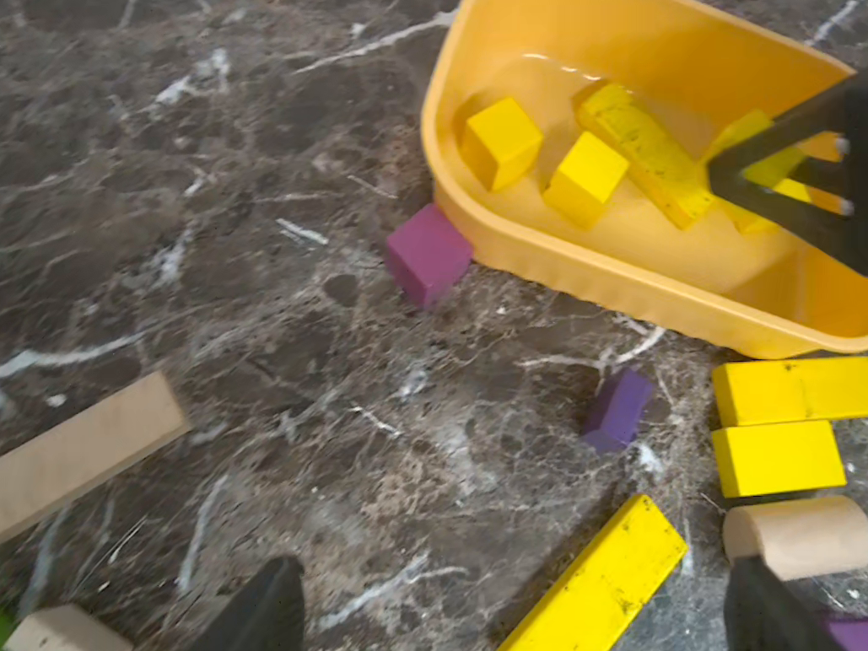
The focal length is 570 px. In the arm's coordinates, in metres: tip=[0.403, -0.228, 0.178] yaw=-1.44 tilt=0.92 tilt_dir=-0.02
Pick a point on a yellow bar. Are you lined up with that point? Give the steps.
Yellow bar: at (590, 606)
Going straight down, the gripper lands at: (434, 563)
Offset right in the picture ≈ 0.065 m
Offset up in the picture ≈ -0.016 m
Picture right, in the arm's axes = (cos(yaw), sin(yaw)) = (cos(-1.44), sin(-1.44)) = (0.130, -0.991)
Picture up, in the arm's axes = (-sin(yaw), cos(yaw)) = (0.991, 0.130)
Move = offset right × picture right + offset up × picture up = 0.065 × (0.130, -0.991) + (-0.016) × (0.991, 0.130) = (-0.007, -0.066) m
New position = tip + move = (0.403, -0.228) + (-0.007, -0.066) = (0.396, -0.294) m
Distance to move = √((-0.007)² + (-0.066)²) = 0.066 m
Lined up (within 0.02 m)? 0.066 ≥ 0.02, so no
